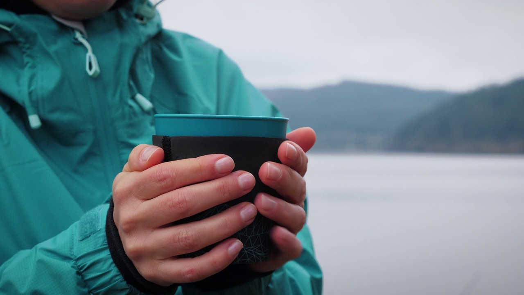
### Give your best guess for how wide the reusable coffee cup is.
About 92 mm across.

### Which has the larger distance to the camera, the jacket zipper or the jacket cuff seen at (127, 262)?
The more distant is the jacket zipper.

